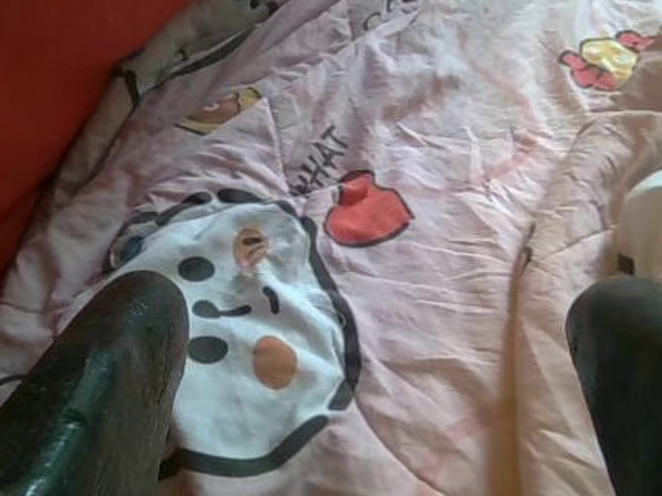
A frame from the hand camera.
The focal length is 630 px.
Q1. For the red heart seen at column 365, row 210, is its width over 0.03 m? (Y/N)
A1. Y

